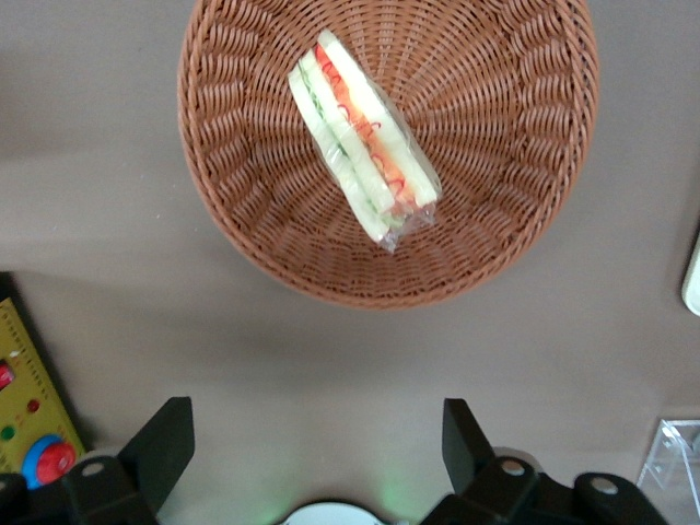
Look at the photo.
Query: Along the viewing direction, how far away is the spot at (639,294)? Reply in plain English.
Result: 41.4 centimetres from the camera.
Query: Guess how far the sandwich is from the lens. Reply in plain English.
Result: 26.1 centimetres from the camera.
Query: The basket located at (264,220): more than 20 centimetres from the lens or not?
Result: yes
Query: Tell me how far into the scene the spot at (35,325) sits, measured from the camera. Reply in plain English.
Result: About 45.8 centimetres from the camera.
